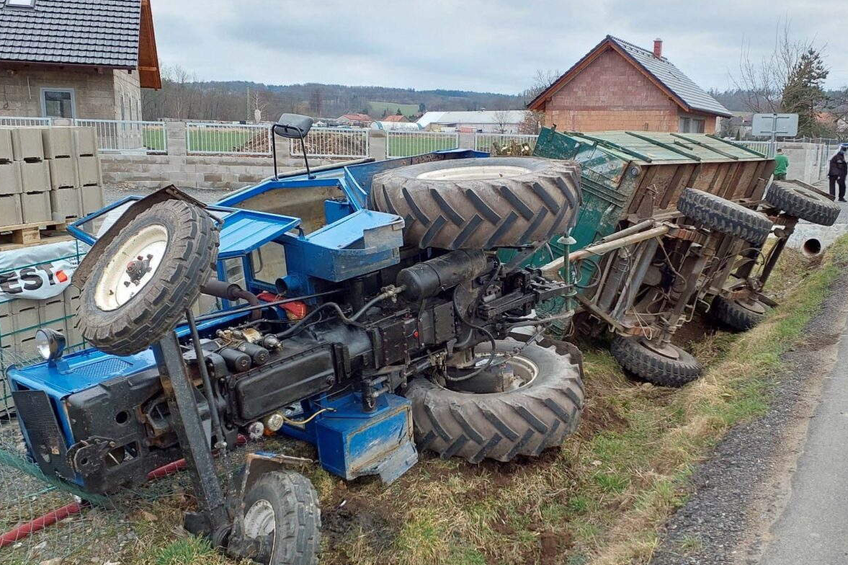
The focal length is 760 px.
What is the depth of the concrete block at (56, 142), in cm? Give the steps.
Edge pixels: (53, 126), (53, 159)
Physical size ≈ 26.7 cm
Apparent size = 159 − 126 = 33 px
Distance = focal length × physical size ÷ apparent size = 760 × 26.7 ÷ 33 = 614.9 cm
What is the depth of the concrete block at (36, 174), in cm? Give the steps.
Edge pixels: (41, 160), (41, 192)
Physical size ≈ 24.7 cm
Apparent size = 192 − 160 = 32 px
Distance = focal length × physical size ÷ apparent size = 760 × 24.7 ÷ 32 = 586.6 cm
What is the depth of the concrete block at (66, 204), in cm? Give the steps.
Edge pixels: (65, 187), (65, 221)
Physical size ≈ 27.3 cm
Apparent size = 221 − 187 = 34 px
Distance = focal length × physical size ÷ apparent size = 760 × 27.3 ÷ 34 = 610.2 cm
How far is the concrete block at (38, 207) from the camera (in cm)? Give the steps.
Edge pixels: (36, 192), (36, 223)
Physical size ≈ 24.1 cm
Apparent size = 223 − 192 = 31 px
Distance = focal length × physical size ÷ apparent size = 760 × 24.1 ÷ 31 = 590.8 cm
